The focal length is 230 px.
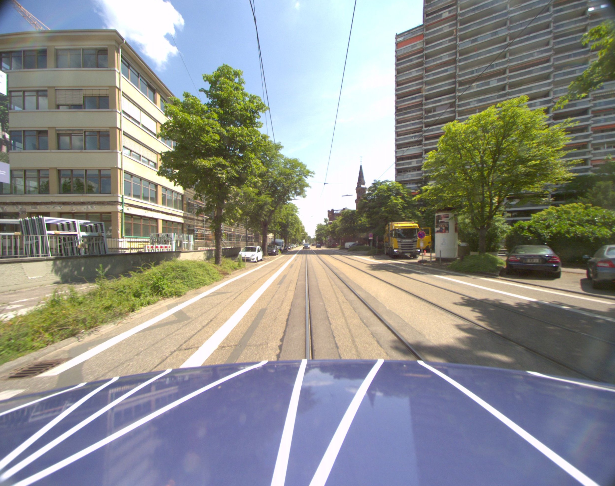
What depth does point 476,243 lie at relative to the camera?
70.7ft

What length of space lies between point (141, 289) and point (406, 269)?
14.2 meters

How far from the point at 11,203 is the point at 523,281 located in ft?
131

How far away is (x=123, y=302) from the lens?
5879 mm

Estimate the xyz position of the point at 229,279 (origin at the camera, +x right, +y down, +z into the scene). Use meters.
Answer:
(-3.86, 1.82, 11.06)

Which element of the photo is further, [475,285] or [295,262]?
[295,262]

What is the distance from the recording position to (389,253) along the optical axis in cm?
2504

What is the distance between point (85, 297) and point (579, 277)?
19.7 metres

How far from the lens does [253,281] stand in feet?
32.7

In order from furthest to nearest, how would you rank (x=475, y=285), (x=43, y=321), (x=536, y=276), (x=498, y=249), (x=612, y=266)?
1. (x=498, y=249)
2. (x=536, y=276)
3. (x=475, y=285)
4. (x=612, y=266)
5. (x=43, y=321)

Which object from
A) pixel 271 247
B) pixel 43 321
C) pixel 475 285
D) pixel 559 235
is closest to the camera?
pixel 43 321

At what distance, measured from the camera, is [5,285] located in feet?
21.4

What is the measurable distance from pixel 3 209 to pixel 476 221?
41.1m

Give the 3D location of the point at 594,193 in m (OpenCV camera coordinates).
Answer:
(34.76, -6.01, 27.86)

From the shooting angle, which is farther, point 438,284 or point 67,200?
point 67,200

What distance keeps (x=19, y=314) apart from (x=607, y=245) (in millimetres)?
23679

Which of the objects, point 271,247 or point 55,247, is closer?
point 55,247

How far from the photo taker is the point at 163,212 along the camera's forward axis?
28232 mm

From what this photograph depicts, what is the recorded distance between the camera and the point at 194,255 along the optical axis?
1773 cm

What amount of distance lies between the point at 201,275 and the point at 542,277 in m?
15.5

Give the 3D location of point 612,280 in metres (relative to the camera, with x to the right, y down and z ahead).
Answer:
(9.03, 1.11, 6.76)

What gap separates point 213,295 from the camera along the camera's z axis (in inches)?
295

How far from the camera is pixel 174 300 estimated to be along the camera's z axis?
6.81m
